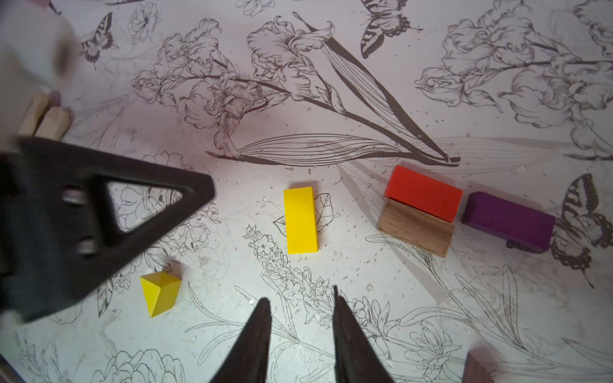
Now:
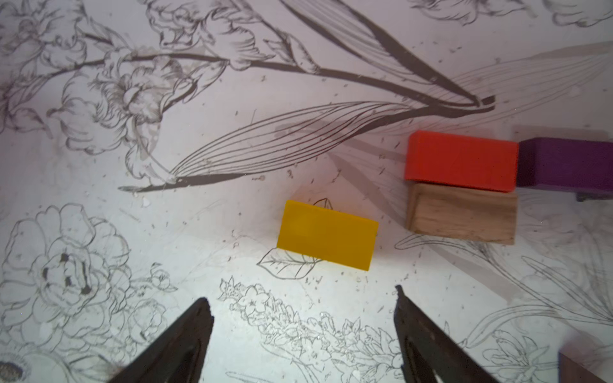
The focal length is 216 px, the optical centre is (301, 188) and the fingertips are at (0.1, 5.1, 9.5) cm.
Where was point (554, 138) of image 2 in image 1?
[491, 195]
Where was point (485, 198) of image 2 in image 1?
[431, 220]
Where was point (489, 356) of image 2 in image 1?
[414, 338]
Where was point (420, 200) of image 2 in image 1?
[386, 209]
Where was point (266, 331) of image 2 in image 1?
[266, 267]
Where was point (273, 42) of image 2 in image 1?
[321, 89]
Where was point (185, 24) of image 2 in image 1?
[271, 66]
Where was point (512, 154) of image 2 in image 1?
[458, 197]
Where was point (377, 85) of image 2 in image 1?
[380, 131]
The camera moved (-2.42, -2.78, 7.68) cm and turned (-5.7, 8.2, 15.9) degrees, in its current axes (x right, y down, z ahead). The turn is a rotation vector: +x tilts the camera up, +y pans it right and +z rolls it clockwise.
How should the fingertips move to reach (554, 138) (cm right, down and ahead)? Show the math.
Match in image 1: (491, 195)
Lens distortion: small
Corrected for the turn = (491, 195) rotated by (5.7, -8.2, -15.9) degrees = (437, 130)
Parallax in x = 437 - 554 = -117 px
Pixels from centre = 437 - 301 = 136 px
Depth = (focal length * move right - pixels from centre * move ahead) / parallax = (216 * (-2.42) - 136 * 7.68) / (-117) = (-522.72 - 1044.48) / (-117) = -1567.2 / (-117) = 13.4 cm
Right of the camera ≈ 15.8 cm
Down from the camera ≈ -2.8 cm
Offset = (right, down, depth) - fingertips = (15.8, -2.8, 13.4) - (0.1, 5.1, 9.5) = (15.7, -7.9, 3.9) cm
Between the fingers? no
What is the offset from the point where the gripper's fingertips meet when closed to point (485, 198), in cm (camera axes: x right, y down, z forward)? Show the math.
Match in image 1: (431, 220)
Lens distortion: small
Corrected for the turn = (431, 220) rotated by (5.7, -8.2, -15.9) degrees = (393, 167)
Parallax in x = 393 - 485 = -92 px
Pixels from centre = 393 - 301 = 92 px
Depth = (focal length * move right - pixels from centre * move ahead) / parallax = (216 * (-2.42) - 92 * 7.68) / (-92) = (-522.72 - 706.56) / (-92) = -1229.28 / (-92) = 13.4 cm
Right of the camera = (x - centre x) * depth / focal length = (485 - 301) * 13.4 / 216 = 11.4 cm
Down from the camera = (y - centre y) * depth / focal length = (198 - 188) * 13.4 / 216 = 0.6 cm
Offset = (right, down, depth) - fingertips = (11.4, 0.6, 13.4) - (0.1, 5.1, 9.5) = (11.3, -4.5, 3.9) cm
Between the fingers? no
